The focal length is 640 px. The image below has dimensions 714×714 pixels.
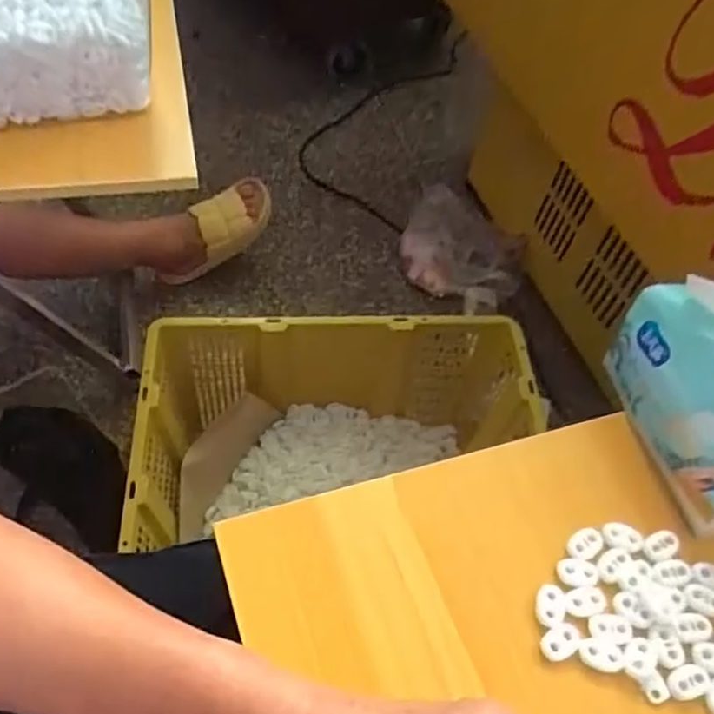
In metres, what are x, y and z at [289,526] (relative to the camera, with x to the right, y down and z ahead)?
(-0.041, 0.102, 0.371)

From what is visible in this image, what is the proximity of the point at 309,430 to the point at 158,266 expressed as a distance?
424 millimetres

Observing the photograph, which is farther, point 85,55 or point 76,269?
point 76,269

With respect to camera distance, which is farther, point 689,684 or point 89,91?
point 89,91

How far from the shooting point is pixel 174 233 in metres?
1.050

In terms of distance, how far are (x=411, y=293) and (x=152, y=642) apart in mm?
959

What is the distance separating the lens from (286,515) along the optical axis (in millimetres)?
371

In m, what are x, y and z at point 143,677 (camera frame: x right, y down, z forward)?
(-0.095, 0.143, 0.265)

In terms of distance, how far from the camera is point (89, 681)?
10.44 inches

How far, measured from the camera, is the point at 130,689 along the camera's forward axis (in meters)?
0.266

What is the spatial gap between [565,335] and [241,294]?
557mm

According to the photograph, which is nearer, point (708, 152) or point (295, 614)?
point (295, 614)

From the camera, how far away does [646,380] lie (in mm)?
413

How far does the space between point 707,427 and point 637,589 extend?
0.101 meters

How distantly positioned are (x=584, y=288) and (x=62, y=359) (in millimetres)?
872

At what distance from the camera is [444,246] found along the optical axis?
116.1cm

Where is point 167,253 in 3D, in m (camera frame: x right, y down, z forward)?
(-0.323, -0.170, 1.078)

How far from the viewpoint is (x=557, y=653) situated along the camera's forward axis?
0.335m

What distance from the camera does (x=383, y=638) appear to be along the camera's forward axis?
37.1 cm

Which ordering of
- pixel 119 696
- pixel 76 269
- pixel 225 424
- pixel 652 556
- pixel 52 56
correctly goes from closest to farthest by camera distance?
pixel 119 696, pixel 652 556, pixel 52 56, pixel 225 424, pixel 76 269

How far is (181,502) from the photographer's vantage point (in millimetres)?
797

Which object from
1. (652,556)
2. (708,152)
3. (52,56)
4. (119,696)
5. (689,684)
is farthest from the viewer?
(708,152)

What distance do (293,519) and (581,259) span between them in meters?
0.846
